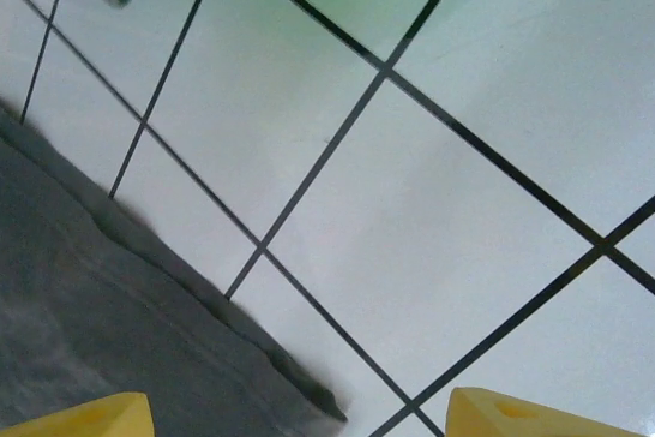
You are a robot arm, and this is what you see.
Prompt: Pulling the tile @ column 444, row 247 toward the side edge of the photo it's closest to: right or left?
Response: right

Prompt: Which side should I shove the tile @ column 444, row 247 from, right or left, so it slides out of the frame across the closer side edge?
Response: left

